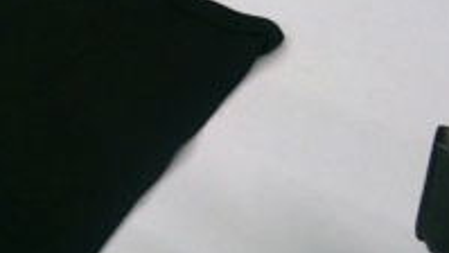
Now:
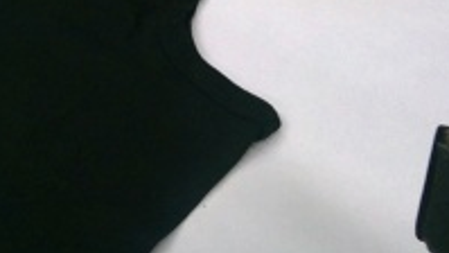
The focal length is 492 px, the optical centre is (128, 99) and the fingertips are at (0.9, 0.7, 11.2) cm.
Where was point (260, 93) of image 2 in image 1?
[261, 13]
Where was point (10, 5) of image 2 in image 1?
out of view
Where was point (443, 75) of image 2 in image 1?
out of view
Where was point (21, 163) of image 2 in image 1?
[34, 102]
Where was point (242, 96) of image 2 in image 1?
[242, 19]
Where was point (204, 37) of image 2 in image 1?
out of view
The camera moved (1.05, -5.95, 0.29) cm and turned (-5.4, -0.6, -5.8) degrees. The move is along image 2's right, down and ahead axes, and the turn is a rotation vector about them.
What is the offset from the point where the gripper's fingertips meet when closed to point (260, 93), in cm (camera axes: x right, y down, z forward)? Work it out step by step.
Same point in image 1: (261, 13)
Lens distortion: small
With the camera's turn undone = (261, 13) rotated by (5.4, 0.6, 5.8) degrees = (280, -21)
Disparity in y = -21 − 93 = -114 px
Pixels from centre = -21 − 99 = -120 px
Depth = (focal length × move down − pixels from centre × move ahead) / disparity = (492 × (-5.95) − (-120) × 0.29) / (-114) = (-2927.4 − (-34.8)) / (-114) = -2892.6 / (-114) = 25.4 cm
Right of the camera = (x − centre x) × depth / focal length = (260 − 128) × 25.4 / 492 = 6.8 cm
Down from the camera = (y − centre y) × depth / focal length = (93 − 99) × 25.4 / 492 = -0.3 cm
From the fingertips = (right, down, depth) − fingertips = (6.8, -0.3, 25.4) − (0.9, 0.7, 11.2) = (5.9, -1.0, 14.2) cm
Would closing now pinch that exact spot? no
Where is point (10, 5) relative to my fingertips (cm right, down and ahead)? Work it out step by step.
Same point in image 1: out of view, so can't triangulate
Estimated depth ≈ 32.9 cm
Right of the camera = (x − centre x) × depth / focal length = (10 − 128) × 32.9 / 492 = -7.9 cm
Down from the camera = (y − centre y) × depth / focal length = (5 − 99) × 32.9 / 492 = -6.3 cm
From the fingertips = (right, down, depth) − fingertips = (-7.9, -6.3, 32.9) − (0.9, 0.7, 11.2) = (-8.8, -7.0, 21.7) cm
Would closing now pinch that exact spot? no
